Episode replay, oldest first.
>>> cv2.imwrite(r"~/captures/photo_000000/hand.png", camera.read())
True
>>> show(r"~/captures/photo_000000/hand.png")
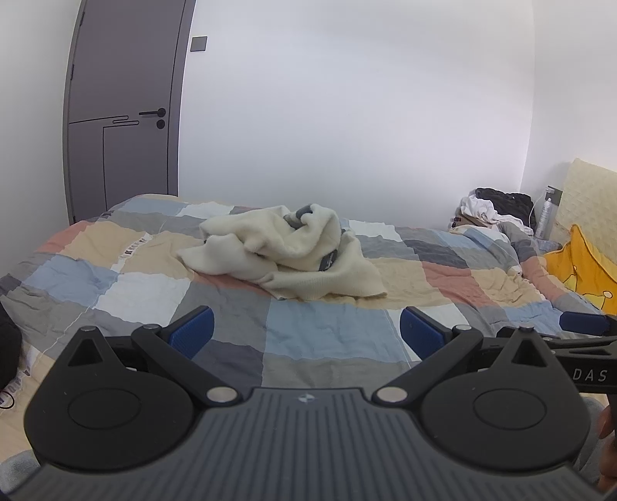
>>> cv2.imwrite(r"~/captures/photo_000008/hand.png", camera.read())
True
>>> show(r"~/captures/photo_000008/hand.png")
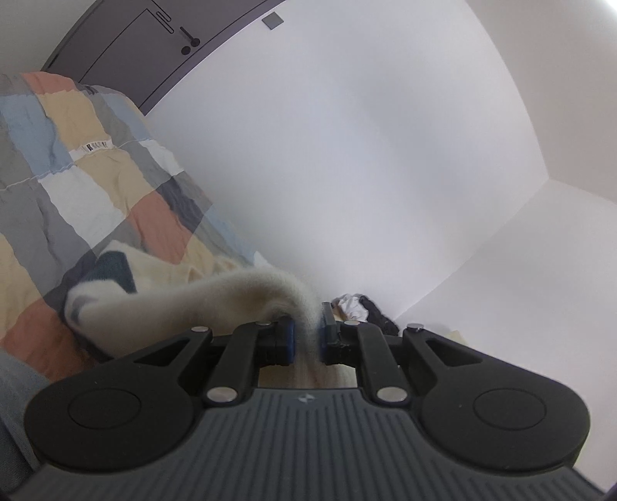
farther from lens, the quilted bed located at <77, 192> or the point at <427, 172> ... The point at <427, 172>
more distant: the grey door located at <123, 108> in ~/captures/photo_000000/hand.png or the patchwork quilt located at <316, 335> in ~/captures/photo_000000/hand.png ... The grey door
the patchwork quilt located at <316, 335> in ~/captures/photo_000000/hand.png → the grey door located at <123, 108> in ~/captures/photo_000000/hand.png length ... 6.1 feet
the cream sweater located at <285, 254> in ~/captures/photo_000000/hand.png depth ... 2.1 feet
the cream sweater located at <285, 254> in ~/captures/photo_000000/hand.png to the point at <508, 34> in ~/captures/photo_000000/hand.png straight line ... 6.8 feet
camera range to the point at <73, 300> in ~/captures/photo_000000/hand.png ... 1.6 feet
